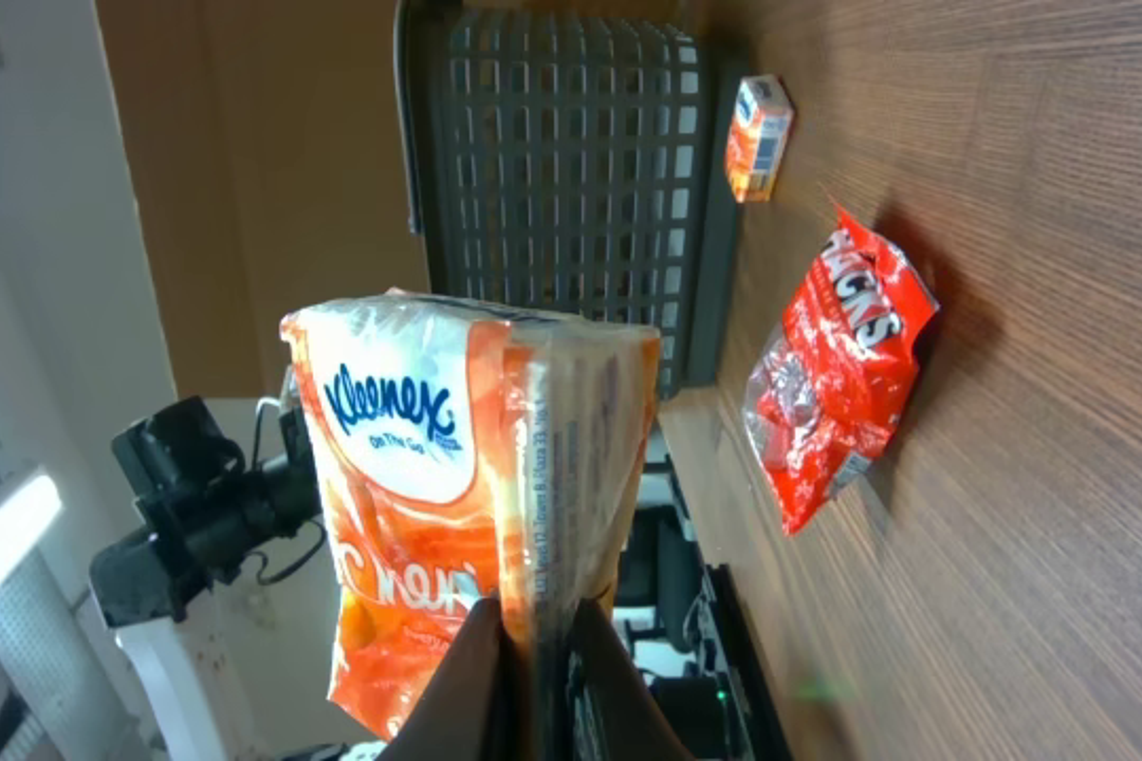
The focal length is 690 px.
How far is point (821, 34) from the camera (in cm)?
41.5
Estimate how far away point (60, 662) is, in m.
2.46
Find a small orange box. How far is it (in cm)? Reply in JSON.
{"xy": [764, 113], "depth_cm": 45.8}
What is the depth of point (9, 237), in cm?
220.9
